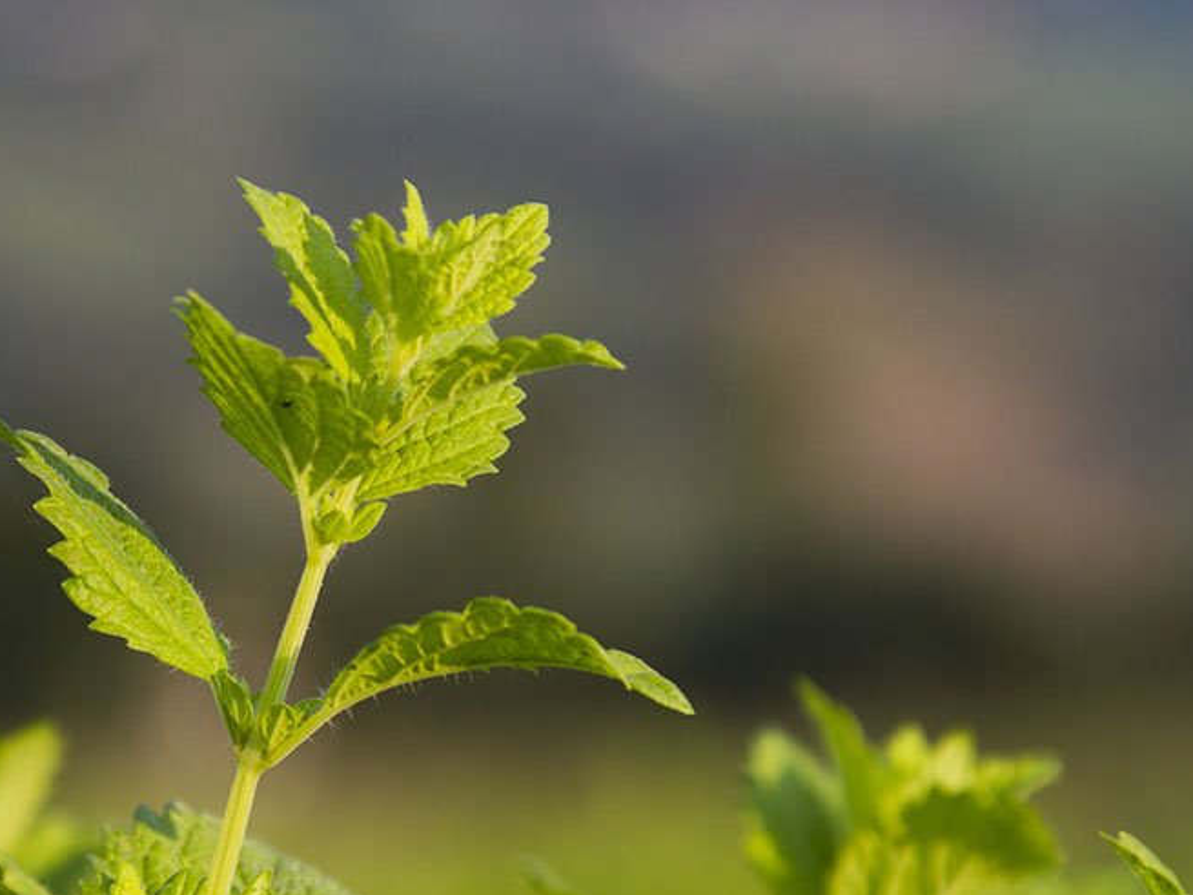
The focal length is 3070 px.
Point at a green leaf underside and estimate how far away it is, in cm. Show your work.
Location: (469, 655)
Opposite edges: (279, 720), (672, 686)
Apparent size = √((672 - 279)² + (720 - 686)²) = 394 px
Physical size ≈ 4.9 cm
Distance from the camera = focal length · physical size / apparent size = 3070 · 4.9 / 394 = 38.2 cm
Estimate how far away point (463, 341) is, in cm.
39.9
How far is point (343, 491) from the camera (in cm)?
40.2
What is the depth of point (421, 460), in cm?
39.8
